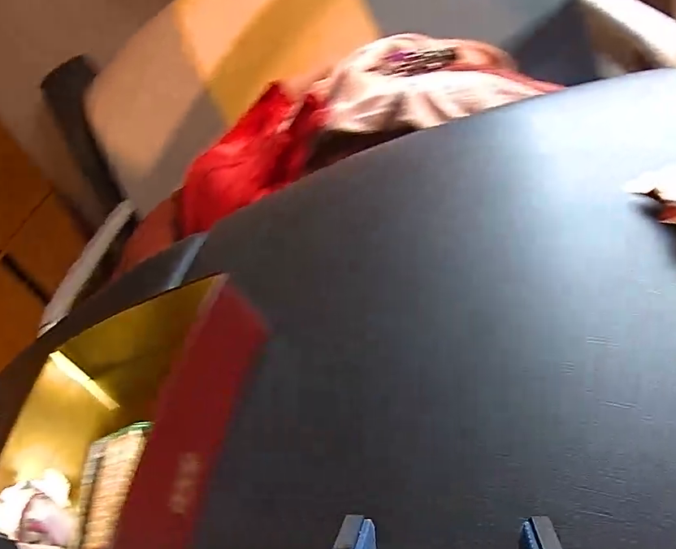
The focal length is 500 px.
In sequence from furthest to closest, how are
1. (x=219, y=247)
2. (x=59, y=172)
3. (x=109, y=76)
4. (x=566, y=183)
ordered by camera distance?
(x=59, y=172), (x=109, y=76), (x=219, y=247), (x=566, y=183)

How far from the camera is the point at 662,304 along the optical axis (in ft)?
0.66

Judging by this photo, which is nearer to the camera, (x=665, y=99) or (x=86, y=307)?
(x=665, y=99)

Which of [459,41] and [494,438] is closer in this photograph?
[494,438]

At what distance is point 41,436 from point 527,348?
44.4 centimetres

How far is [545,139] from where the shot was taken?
365mm

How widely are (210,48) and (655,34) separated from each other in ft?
2.82

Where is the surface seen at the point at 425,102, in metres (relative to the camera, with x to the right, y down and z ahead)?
(0.094, -0.209, 0.570)

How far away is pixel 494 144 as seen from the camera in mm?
397

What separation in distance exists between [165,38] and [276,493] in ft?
3.63

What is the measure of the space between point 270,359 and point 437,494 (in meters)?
0.17

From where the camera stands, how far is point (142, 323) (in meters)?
0.40

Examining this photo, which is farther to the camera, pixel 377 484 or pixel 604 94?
pixel 604 94

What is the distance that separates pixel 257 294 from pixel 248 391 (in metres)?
0.11

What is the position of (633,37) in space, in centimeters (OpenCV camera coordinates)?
(34.7, -33.5, 51.6)

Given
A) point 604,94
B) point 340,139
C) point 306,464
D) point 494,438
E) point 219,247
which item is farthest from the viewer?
point 340,139

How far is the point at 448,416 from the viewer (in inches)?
8.61

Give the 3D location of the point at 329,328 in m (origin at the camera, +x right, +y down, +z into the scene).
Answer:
(-0.005, 0.034, 0.318)

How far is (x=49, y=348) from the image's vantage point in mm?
717

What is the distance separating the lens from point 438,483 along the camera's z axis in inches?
7.67

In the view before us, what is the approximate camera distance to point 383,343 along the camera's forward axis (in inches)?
11.06

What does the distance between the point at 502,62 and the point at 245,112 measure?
49.6 cm

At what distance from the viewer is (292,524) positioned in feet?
0.72
